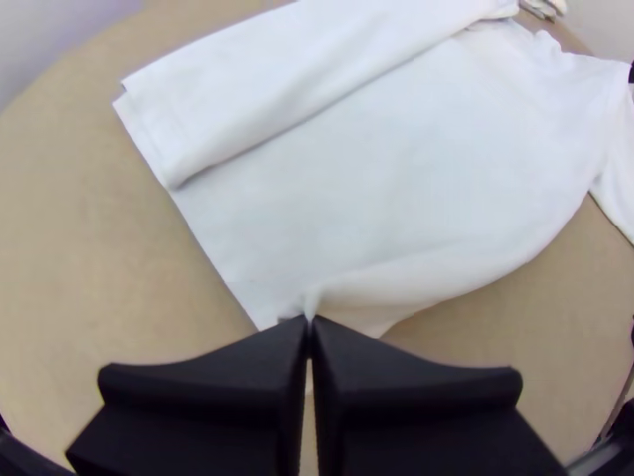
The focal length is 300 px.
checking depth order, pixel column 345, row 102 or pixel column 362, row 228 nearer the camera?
Pixel column 362, row 228, it seems.
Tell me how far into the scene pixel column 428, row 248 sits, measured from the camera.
About 0.199 m.
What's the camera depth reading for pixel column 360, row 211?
I'd estimate 0.204 m.
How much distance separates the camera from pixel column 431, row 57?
It's roughly 0.266 m from the lens.
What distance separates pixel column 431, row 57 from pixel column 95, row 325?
Estimated: 0.390 m.
